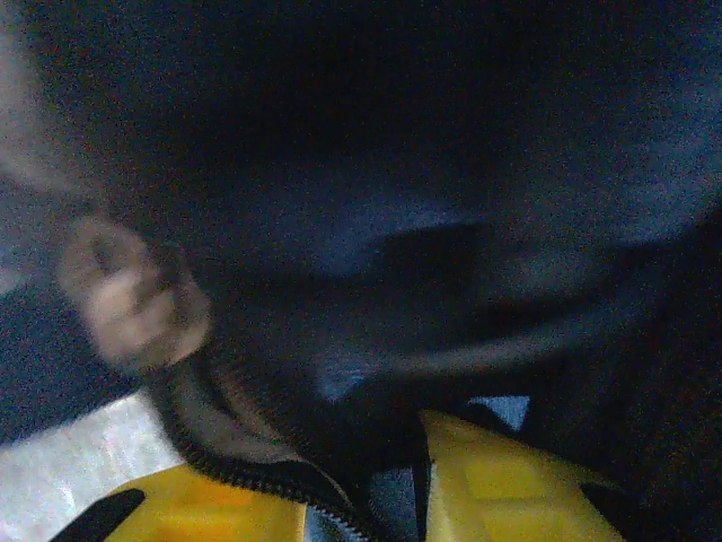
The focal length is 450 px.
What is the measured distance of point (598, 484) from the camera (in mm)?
62

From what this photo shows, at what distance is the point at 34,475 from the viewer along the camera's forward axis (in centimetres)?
9.8

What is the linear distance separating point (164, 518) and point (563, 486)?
0.06 meters

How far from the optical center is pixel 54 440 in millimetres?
100

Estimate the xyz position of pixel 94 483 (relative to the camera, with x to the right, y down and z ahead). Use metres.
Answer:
(-0.060, 0.049, 0.101)

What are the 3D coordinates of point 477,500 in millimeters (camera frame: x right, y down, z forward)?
(17, 31, 60)

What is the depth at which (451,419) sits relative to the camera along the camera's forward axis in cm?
8.8

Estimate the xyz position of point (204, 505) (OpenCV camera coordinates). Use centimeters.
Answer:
(-2.1, 3.2, 6.1)

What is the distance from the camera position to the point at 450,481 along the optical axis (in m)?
0.07

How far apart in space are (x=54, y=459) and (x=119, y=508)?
0.179 ft

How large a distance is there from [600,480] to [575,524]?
0.038 ft

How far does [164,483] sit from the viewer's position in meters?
0.07

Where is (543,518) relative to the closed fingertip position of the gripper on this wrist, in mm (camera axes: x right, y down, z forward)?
(23, -3, -36)

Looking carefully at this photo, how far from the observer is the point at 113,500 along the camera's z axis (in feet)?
0.20

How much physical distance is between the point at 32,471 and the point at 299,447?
0.07m

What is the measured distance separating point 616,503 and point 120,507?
0.07m

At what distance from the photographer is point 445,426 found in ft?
0.27

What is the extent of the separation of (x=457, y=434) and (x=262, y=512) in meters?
0.04

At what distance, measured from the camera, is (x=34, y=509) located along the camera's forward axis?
98mm
